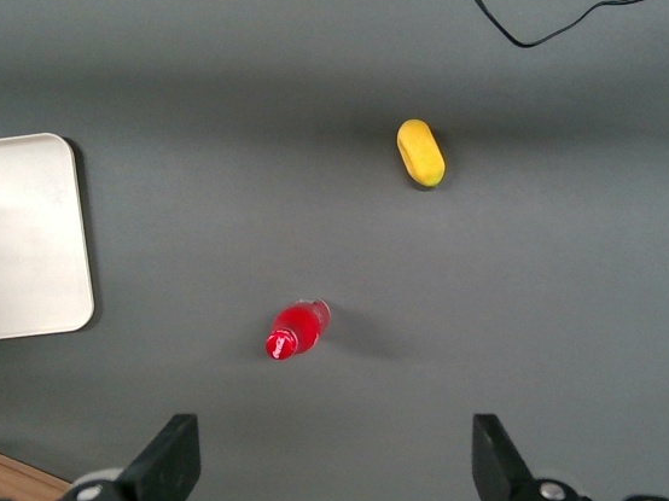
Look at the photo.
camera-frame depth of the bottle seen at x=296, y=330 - 508 millimeters
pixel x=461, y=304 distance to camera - 621 millimeters
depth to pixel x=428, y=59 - 610 millimeters
